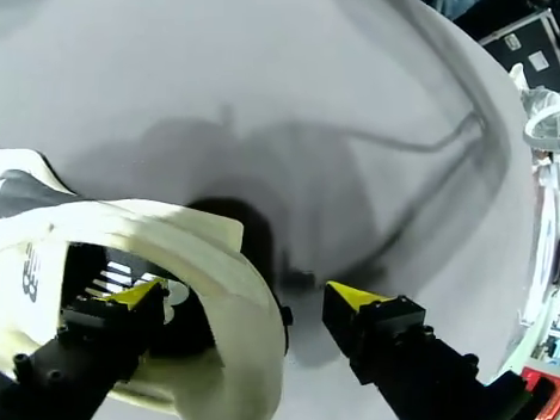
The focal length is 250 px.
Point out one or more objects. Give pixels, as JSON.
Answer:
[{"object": "curved heel collar", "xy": [240, 303]}]

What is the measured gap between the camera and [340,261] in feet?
0.616

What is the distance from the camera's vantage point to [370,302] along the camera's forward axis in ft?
0.269

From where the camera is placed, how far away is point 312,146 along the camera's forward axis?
178 millimetres

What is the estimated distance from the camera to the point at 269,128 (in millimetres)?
168

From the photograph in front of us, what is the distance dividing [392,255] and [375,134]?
0.344ft

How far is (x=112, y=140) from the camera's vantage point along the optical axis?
0.135m

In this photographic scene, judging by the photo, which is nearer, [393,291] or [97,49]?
[97,49]

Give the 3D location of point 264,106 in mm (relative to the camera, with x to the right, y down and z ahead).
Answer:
(-10, -72, 166)

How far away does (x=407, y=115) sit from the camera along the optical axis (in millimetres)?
209

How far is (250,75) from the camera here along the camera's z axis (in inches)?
6.38

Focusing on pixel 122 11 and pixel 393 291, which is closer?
pixel 122 11

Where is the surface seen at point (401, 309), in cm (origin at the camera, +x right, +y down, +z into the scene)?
(4.1, 3.3, 7.3)

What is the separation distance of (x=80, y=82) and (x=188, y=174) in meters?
0.113

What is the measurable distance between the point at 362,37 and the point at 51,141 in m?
0.281

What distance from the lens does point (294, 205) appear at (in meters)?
0.175

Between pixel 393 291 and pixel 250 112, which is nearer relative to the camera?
pixel 250 112

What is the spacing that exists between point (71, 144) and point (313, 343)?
0.771 feet
